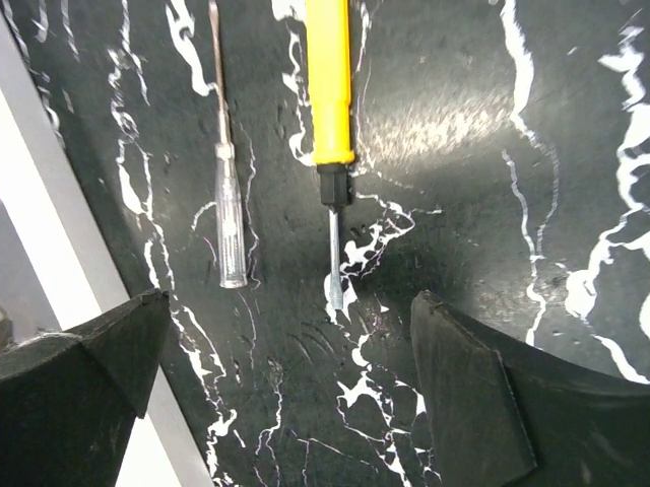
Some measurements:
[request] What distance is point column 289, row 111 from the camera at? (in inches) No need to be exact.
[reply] Measured from the camera, point column 289, row 111 is 8in away.
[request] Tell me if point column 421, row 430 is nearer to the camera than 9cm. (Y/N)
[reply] N
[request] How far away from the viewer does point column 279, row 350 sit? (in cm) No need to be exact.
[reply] From the lens, point column 279, row 350 is about 23cm away.
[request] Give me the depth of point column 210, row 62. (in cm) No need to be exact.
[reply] In camera coordinates, point column 210, row 62 has a depth of 21cm.
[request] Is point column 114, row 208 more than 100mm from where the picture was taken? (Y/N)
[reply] Y
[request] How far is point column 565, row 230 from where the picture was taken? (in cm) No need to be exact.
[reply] In this image, the depth of point column 565, row 230 is roughly 19cm.
